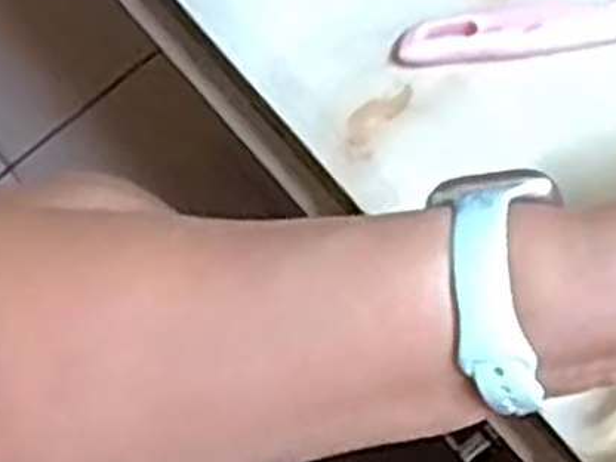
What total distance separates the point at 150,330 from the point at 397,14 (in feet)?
0.735

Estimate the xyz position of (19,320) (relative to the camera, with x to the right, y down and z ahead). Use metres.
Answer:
(-0.072, 0.024, 0.308)

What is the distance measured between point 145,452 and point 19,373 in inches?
1.61

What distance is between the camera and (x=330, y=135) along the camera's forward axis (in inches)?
18.81

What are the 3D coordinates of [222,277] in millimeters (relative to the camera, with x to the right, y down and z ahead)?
(-21, 13, 307)

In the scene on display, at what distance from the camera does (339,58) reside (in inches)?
18.83

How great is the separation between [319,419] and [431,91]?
7.87 inches

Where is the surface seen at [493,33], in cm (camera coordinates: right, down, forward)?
(7.6, -8.1, 46.2)

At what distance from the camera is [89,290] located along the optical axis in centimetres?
31.0

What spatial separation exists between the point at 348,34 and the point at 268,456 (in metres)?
0.215

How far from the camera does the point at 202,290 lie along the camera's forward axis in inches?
12.02

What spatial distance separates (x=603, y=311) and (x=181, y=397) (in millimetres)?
114

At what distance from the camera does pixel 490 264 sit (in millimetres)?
293

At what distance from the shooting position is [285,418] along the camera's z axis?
311mm

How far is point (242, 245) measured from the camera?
0.313 m

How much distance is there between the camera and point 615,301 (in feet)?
0.898

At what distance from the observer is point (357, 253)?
0.302 meters
